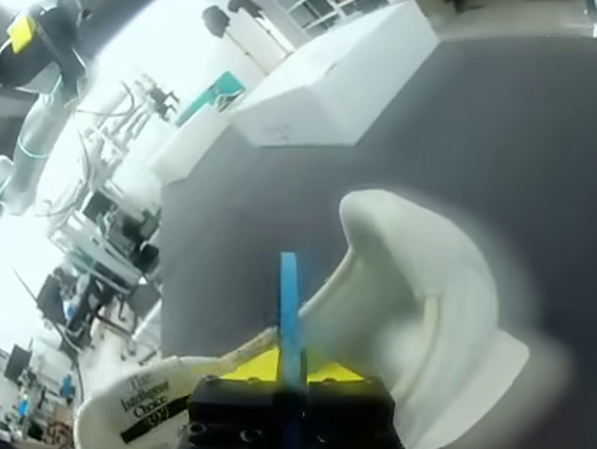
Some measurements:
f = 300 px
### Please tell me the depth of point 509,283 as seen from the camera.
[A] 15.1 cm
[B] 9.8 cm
[A]

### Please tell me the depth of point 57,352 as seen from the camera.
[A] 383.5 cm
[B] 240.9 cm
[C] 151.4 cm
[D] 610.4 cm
[A]

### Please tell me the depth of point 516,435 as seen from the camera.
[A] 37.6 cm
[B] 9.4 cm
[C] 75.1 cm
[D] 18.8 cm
[B]

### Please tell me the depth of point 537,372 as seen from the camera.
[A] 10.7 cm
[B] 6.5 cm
[A]

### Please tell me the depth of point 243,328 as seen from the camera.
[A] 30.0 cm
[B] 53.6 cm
[A]

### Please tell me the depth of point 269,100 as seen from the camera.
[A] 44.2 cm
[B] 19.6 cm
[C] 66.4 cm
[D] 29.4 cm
[A]

